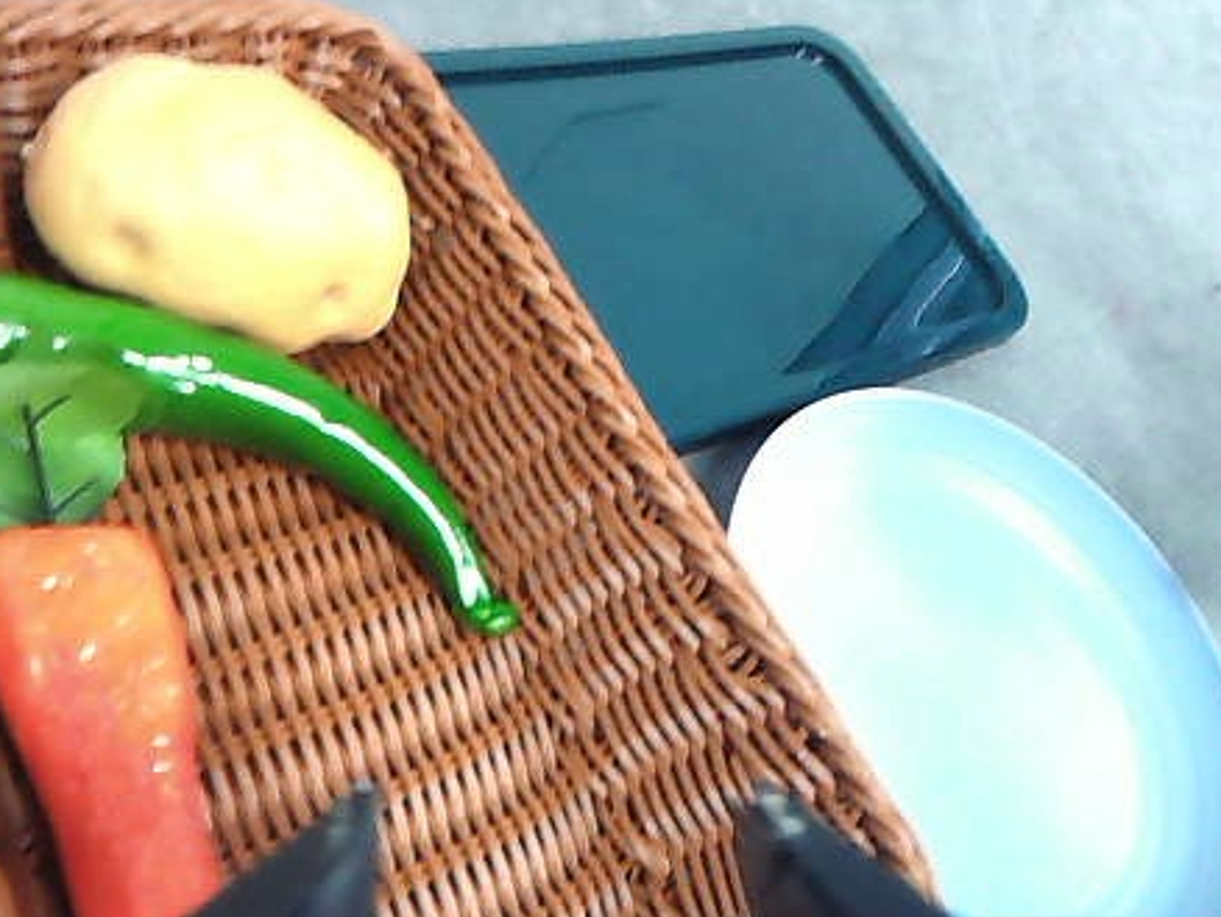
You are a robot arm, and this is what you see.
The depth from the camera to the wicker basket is 32 centimetres.
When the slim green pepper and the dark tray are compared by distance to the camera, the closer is the slim green pepper.
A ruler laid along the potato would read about 9 centimetres.
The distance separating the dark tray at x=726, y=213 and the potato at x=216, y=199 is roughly 24 centimetres.
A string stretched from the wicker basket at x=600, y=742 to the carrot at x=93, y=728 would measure 13 centimetres.
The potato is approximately 6 centimetres in width.
